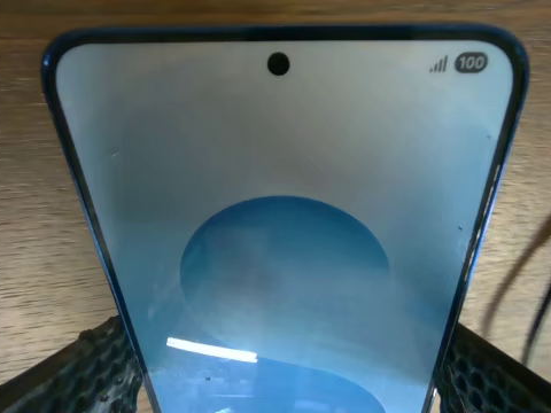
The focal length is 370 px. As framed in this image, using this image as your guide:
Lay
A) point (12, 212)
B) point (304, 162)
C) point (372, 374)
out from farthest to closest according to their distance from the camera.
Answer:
point (12, 212) > point (372, 374) > point (304, 162)

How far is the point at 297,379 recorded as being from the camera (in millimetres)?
88

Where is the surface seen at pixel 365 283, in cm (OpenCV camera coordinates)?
(1.8, 1.5, 7.3)

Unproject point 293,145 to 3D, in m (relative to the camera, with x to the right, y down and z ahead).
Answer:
(0.003, -0.010, 0.060)

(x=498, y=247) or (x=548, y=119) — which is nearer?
(x=548, y=119)

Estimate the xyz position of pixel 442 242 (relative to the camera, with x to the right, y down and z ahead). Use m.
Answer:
(0.031, 0.007, 0.067)

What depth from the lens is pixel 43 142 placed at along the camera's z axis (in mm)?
115

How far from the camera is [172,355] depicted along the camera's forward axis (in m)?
0.087

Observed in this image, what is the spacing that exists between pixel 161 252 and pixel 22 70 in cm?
7.4

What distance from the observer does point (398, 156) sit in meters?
0.060

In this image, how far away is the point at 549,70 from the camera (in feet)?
0.396

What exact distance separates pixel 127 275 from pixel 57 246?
0.070m

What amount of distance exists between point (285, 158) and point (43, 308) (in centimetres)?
12.7

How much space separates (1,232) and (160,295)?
0.082 metres

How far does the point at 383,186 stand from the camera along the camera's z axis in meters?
0.062

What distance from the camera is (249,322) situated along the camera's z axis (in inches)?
3.15

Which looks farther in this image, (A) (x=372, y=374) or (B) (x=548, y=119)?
(B) (x=548, y=119)

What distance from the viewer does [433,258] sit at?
68mm

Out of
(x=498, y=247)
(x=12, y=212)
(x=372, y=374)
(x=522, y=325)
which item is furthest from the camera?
(x=522, y=325)

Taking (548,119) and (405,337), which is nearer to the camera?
(405,337)

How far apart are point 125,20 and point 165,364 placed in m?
0.090

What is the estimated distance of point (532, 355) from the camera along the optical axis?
0.188 metres
